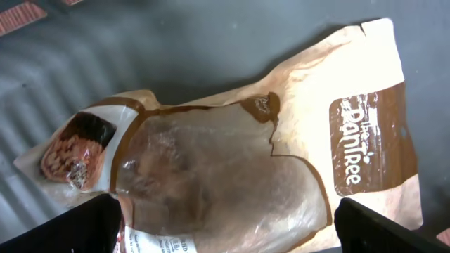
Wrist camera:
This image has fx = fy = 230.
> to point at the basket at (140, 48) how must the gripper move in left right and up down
left 5.0 centimetres / up 5.4 centimetres
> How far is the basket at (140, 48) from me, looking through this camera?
13.5 centimetres
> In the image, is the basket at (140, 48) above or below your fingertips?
above
